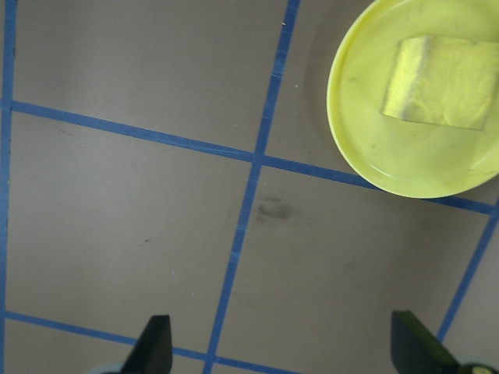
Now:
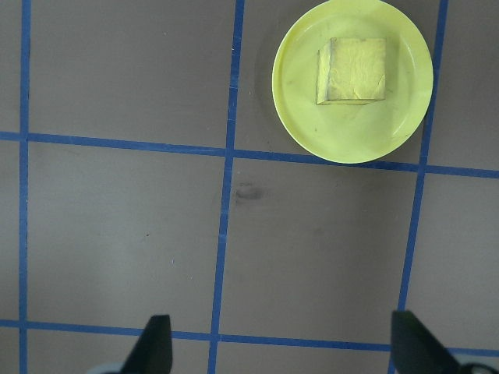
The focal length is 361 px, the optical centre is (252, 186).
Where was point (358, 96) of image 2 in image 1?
[447, 121]
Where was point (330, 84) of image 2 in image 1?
[412, 100]
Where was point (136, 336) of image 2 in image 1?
[125, 343]
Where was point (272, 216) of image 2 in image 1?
[299, 240]
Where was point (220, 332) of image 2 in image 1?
[217, 354]
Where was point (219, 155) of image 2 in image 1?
[244, 160]
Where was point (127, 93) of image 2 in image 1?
[137, 65]
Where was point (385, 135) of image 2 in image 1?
[462, 165]
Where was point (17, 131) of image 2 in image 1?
[1, 97]
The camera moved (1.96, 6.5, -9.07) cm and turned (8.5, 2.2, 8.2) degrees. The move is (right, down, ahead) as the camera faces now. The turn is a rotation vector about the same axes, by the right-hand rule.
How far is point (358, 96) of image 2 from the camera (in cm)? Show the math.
In image 1: (447, 121)
Lens distortion: small
With the camera's turn undone = (447, 121) rotated by (-8.5, -2.2, -8.2) degrees = (419, 151)
Shift in x = 419 - 358 = 61 px
Pixels from centre = 419 - 252 = 167 px
Depth = (focal length * move right - pixels from centre * move ahead) / shift = (361 * 1.96 - 167 * (-9.07)) / 61 = (707.56 - (-1514.69)) / 61 = 2222.25 / 61 = 36.4 cm
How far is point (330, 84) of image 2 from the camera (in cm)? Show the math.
In image 1: (412, 100)
Lens distortion: small
With the camera's turn undone = (412, 100) rotated by (-8.5, -2.2, -8.2) degrees = (382, 136)
Shift in x = 382 - 330 = 52 px
Pixels from centre = 382 - 252 = 130 px
Depth = (focal length * move right - pixels from centre * move ahead) / shift = (361 * 1.96 - 130 * (-9.07)) / 52 = (707.56 - (-1179.1)) / 52 = 1886.66 / 52 = 36.3 cm
